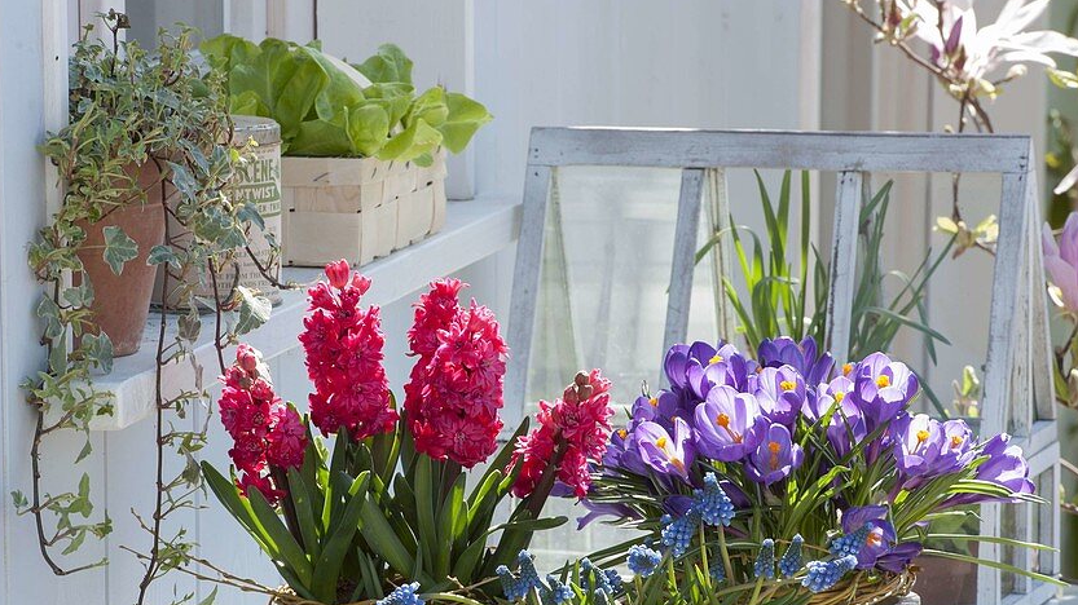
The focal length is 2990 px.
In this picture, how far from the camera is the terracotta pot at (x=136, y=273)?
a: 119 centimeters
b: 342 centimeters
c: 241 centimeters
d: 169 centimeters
c
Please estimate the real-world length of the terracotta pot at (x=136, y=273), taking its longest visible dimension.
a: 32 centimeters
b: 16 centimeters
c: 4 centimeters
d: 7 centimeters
b
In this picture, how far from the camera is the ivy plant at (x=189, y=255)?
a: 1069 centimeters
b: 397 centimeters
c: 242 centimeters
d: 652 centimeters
c
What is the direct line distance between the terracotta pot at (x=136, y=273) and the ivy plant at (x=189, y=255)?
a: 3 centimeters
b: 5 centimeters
b
